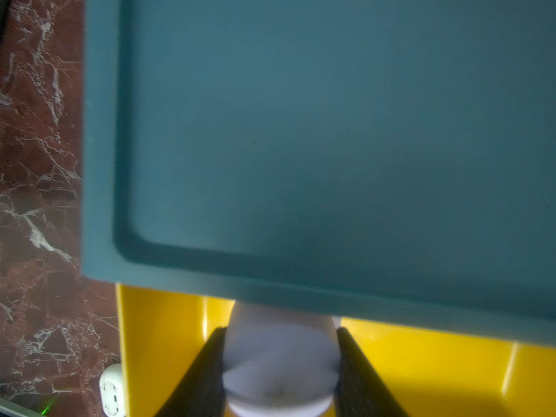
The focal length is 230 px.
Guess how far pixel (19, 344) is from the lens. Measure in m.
0.350 meters
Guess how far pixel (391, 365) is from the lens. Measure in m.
0.138 meters
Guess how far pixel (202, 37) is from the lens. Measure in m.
0.063 meters
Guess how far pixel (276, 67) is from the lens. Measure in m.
0.062 meters
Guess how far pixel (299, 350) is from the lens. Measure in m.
0.076 meters
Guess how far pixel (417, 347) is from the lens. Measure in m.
0.134 meters
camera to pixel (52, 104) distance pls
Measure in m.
0.306 meters
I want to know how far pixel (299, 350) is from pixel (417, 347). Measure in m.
0.098 meters
